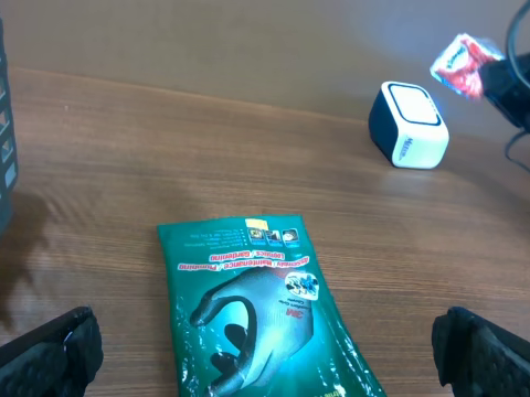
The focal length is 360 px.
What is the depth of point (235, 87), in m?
0.594
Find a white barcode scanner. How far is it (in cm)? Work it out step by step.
Location: (407, 127)
Endpoints: (369, 125), (444, 125)
Size in pixels = 444 - 369 = 75 px
Physical size ≈ 11.1 cm
Distance from the camera = focal length × physical size / size in pixels = 360 × 11.1 / 75 = 53.3 cm
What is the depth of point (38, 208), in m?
0.324
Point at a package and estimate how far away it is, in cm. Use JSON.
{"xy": [263, 342], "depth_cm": 24.6}
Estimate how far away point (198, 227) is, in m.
0.325
